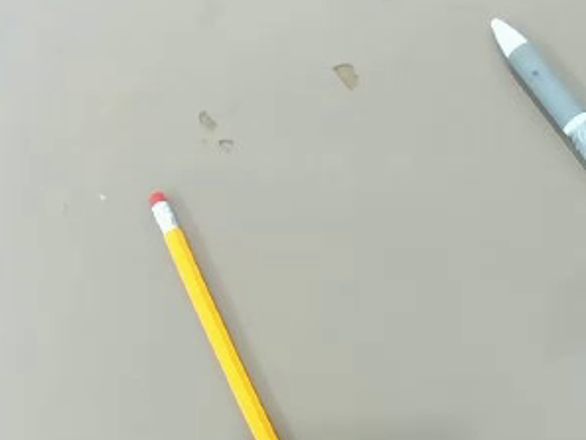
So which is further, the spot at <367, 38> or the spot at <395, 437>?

spot at <367, 38>

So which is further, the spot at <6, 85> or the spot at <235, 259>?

spot at <6, 85>

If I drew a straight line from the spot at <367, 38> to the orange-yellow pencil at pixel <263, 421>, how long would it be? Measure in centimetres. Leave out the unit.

15.3

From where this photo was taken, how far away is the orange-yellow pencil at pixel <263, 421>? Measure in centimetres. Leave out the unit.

24.7

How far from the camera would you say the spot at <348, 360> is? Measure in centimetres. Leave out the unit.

24.9

